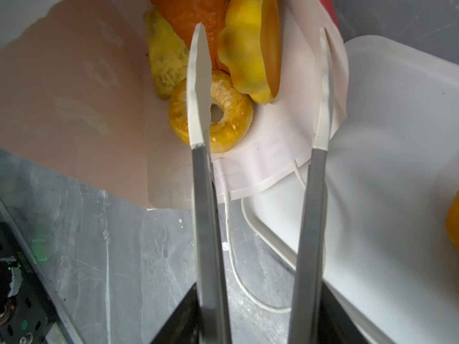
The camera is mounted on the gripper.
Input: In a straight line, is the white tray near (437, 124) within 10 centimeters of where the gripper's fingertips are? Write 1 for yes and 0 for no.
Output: 0
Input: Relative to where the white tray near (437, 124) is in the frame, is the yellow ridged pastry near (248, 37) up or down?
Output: Up.
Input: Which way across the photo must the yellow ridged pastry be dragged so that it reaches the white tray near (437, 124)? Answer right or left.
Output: Right.
